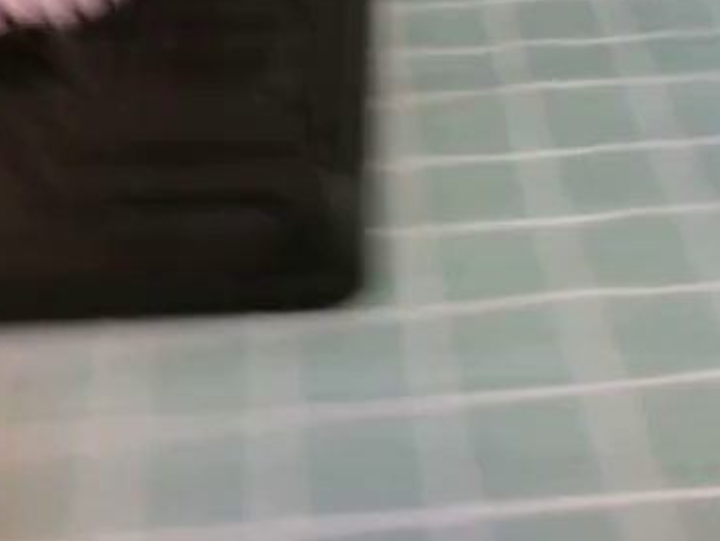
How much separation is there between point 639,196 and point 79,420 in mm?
193

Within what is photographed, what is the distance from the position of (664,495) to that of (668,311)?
6.7cm

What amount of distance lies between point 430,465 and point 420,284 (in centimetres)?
7.0

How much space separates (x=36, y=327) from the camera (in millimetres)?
374

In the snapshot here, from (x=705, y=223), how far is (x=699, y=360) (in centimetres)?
6.1

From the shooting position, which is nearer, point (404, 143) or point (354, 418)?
point (354, 418)

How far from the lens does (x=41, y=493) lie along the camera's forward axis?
1.075ft

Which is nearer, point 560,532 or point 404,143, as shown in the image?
point 560,532

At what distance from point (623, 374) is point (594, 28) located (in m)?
0.187

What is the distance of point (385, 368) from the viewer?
1.133 ft

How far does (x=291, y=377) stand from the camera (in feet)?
1.138

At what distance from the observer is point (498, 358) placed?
1.126 feet

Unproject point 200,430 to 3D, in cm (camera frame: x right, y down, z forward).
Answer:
(-4.6, 4.6, 33.6)

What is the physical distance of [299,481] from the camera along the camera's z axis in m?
0.320

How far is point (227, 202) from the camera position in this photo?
1.184 ft

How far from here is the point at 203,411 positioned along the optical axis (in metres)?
0.342

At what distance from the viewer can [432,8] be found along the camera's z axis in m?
0.491

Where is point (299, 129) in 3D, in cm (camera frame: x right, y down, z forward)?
(-1.8, -4.2, 35.4)

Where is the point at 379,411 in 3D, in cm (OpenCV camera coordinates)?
(0.6, 4.0, 33.4)

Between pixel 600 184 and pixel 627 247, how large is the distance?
1.27 inches
